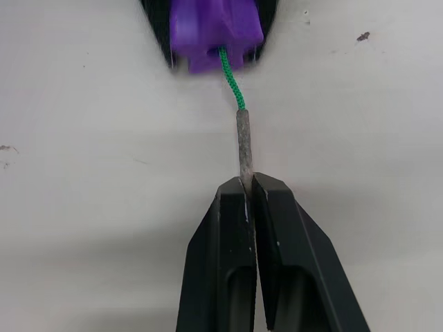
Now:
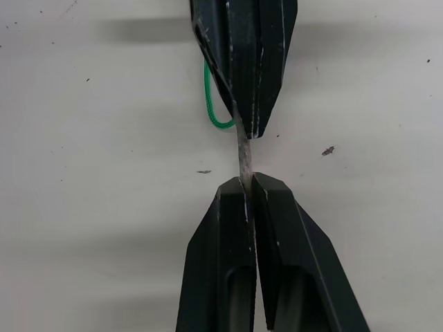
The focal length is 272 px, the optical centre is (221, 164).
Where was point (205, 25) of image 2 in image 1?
moved
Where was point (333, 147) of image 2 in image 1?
[368, 34]
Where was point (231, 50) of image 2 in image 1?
moved
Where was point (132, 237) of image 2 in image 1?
[157, 123]
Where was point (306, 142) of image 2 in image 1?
[338, 29]
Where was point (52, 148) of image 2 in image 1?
[69, 39]
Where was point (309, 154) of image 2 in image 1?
[342, 41]
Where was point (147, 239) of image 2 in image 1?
[172, 125]
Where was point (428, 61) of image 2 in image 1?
out of view
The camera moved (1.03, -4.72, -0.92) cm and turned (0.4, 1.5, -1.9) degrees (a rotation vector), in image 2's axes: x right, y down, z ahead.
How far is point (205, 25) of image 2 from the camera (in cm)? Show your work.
Same point in image 1: it moved, so can't triangulate
Depth by eye: about 7.5 cm
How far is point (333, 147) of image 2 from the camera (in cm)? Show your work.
Same point in image 1: (368, 34)
Lens distortion: small
Corrected for the turn = (368, 34) rotated by (-0.4, -1.5, 1.9) degrees = (363, 43)
Shift in y = 43 - 147 = -104 px
Pixels from centre = 43 - 164 = -121 px
Depth = (focal length * move down - pixels from centre * move ahead) / shift = (272 * (-4.72) - (-121) * (-0.92)) / (-104) = (-1283.84 - 111.32) / (-104) = -1395.16 / (-104) = 13.4 cm
